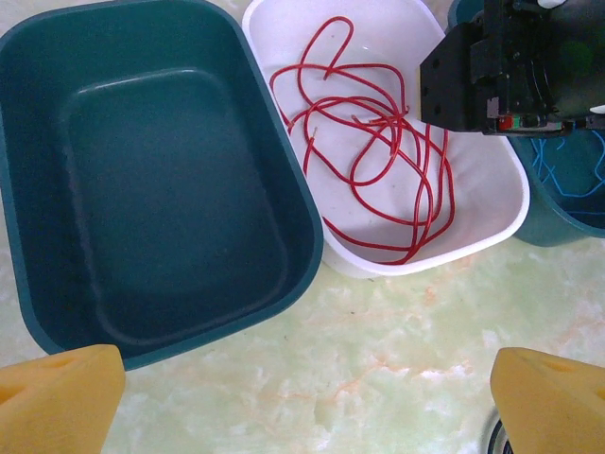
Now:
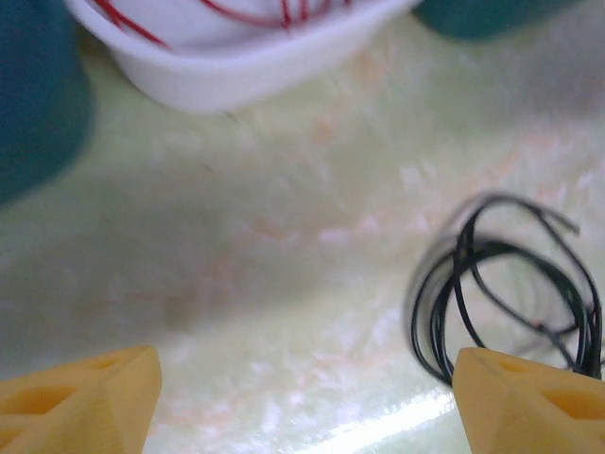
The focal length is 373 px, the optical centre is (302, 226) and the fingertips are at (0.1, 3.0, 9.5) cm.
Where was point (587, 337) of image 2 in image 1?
out of view
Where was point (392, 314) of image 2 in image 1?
[472, 445]
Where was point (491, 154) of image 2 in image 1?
[553, 329]
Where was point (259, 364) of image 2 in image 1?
out of view
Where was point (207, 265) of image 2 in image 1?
[345, 382]
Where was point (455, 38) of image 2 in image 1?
[529, 244]
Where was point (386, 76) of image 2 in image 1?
[475, 261]
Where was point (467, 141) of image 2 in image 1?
[534, 317]
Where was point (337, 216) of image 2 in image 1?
[436, 360]
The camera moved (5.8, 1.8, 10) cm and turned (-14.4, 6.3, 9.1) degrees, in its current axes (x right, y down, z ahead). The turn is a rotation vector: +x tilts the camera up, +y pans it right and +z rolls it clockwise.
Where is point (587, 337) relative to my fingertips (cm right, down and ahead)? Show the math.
Same point in image 1: out of view, so can't triangulate
Estimated depth ≈ 21.0 cm
Right of the camera ≈ 16.3 cm
Down from the camera ≈ 6.3 cm
Offset = (right, down, depth) - fingertips = (16.3, 6.3, 21.0) - (0.1, 3.0, 9.5) = (16.2, 3.3, 11.5) cm
Between the fingers? no
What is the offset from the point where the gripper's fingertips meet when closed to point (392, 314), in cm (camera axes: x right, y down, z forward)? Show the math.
Same point in image 1: (472, 445)
Lens distortion: too large to triangulate
Estimated depth ≈ 19.5 cm
Right of the camera = (x - centre x) * depth / focal length = (392 - 302) * 19.5 / 373 = 4.7 cm
Down from the camera = (y - centre y) * depth / focal length = (314 - 226) * 19.5 / 373 = 4.6 cm
Offset = (right, down, depth) - fingertips = (4.7, 4.6, 19.5) - (0.1, 3.0, 9.5) = (4.6, 1.6, 10.0) cm
Between the fingers? no
